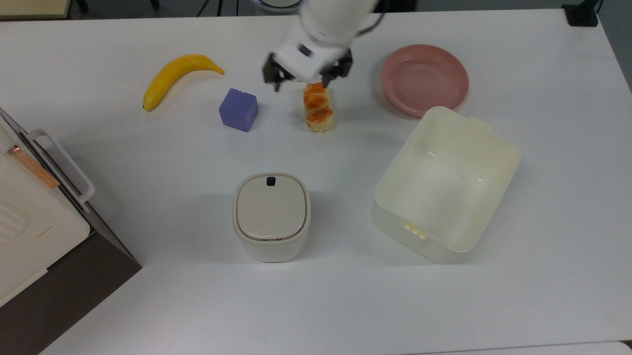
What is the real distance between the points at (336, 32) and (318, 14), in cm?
3.6
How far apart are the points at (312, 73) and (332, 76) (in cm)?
17.7
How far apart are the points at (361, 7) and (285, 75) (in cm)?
24.1
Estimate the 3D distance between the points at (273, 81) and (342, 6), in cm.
27.1
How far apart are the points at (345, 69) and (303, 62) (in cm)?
17.3
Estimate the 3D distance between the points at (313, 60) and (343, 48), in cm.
4.8
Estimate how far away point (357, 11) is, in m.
0.536
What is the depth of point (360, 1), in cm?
51.9
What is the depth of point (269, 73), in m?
0.725
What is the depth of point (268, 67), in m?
0.729
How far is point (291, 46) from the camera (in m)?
0.608
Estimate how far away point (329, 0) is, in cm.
52.7
